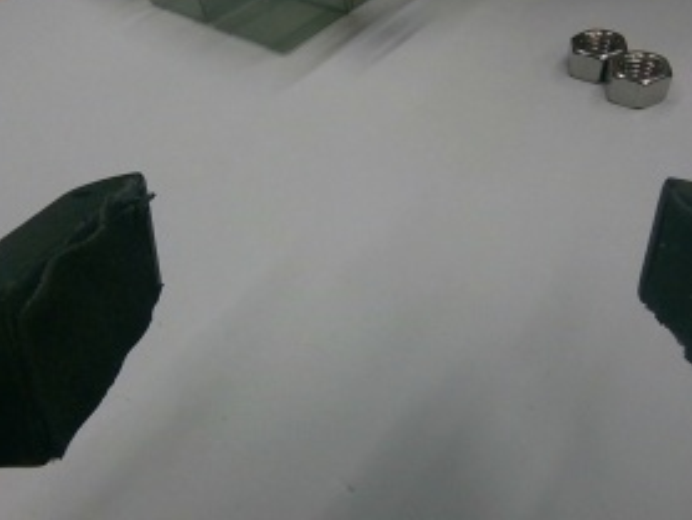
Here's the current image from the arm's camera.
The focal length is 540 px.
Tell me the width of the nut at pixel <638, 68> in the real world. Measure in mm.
22
